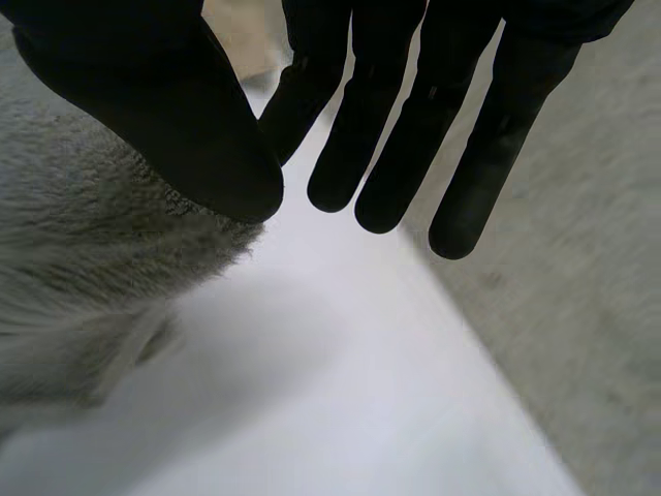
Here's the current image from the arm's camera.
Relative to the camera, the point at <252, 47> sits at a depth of 20.7 inches.
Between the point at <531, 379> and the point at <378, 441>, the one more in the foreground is the point at <378, 441>.
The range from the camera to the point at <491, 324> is 23.4 inches.
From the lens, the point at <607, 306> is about 20.2 inches away.
